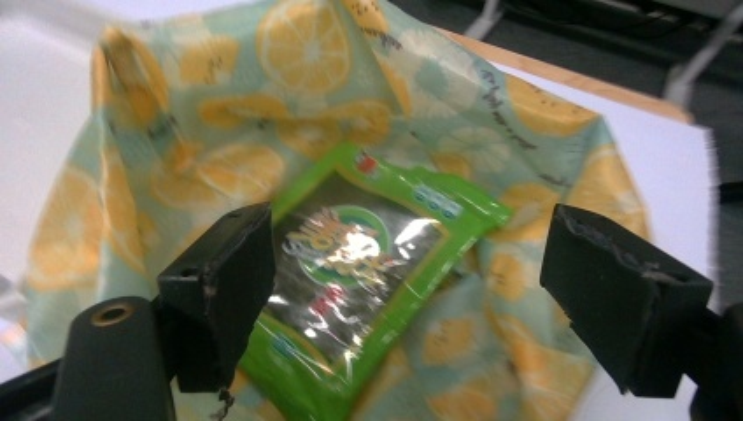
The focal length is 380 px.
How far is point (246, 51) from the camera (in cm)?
17.1
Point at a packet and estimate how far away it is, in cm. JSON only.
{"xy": [368, 264], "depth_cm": 20.0}
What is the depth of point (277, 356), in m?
0.173
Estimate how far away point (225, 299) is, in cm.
7.0
